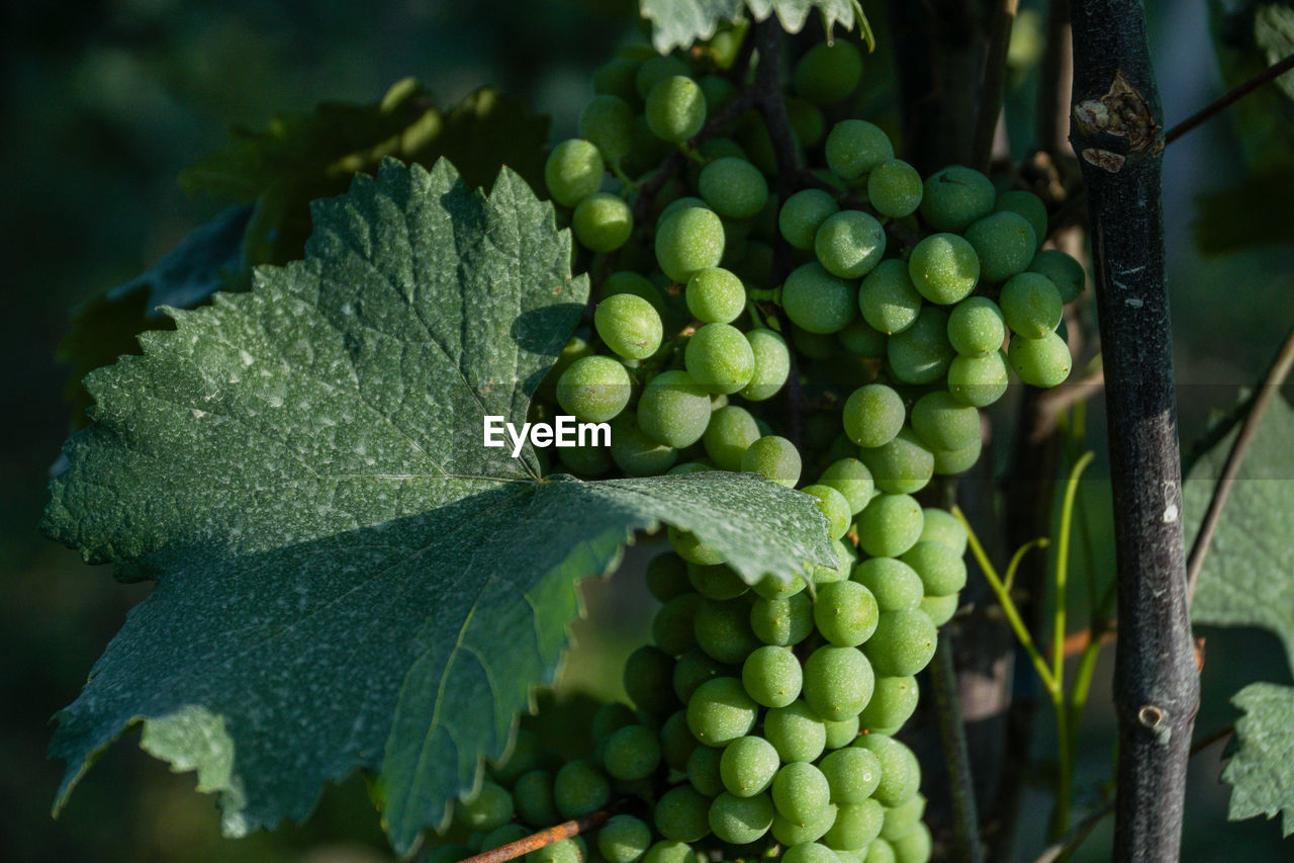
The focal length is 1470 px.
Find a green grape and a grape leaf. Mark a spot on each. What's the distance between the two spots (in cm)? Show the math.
Green grape: pixel (900, 464), depth ≈ 25.5 cm
Grape leaf: pixel (361, 511), depth ≈ 24.9 cm
Gap across the image ≈ 9.2 cm
Depth gap = 25.5 − 24.9 = 0.6 cm
Straight-line distance = √(gap across the image² + depth gap²) = √(9.2² + 0.6²) = 9.2 cm
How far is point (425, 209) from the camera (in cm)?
25.9
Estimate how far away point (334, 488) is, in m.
0.251
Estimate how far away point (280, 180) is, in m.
0.339
